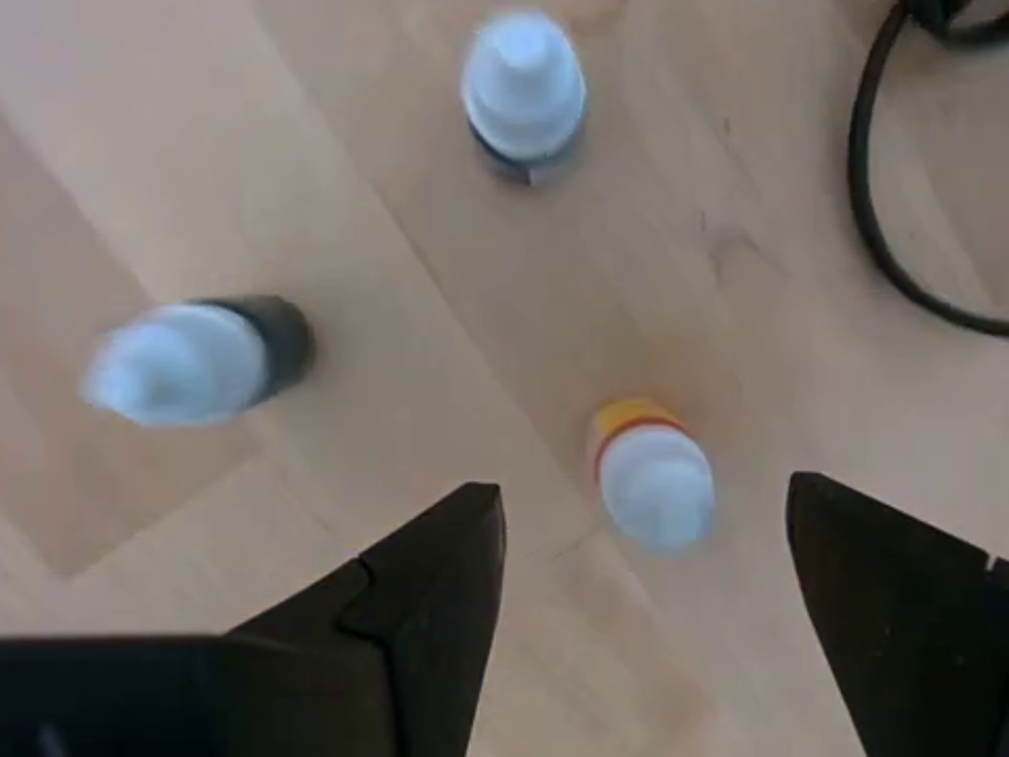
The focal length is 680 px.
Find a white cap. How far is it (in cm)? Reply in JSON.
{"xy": [522, 70], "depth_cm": 8.8}
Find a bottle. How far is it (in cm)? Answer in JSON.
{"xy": [204, 358], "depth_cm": 9.4}
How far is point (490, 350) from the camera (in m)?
0.13
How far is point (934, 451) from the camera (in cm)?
14.0
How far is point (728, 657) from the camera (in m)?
0.14
